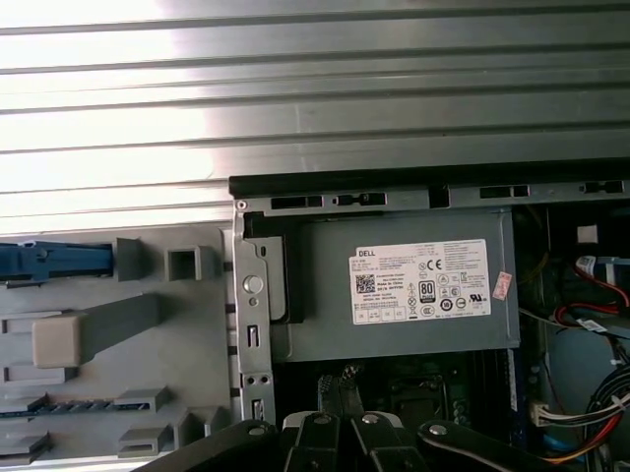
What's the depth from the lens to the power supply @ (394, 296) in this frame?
214 mm
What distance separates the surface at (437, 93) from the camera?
376 mm
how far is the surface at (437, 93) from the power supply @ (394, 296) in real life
249 mm
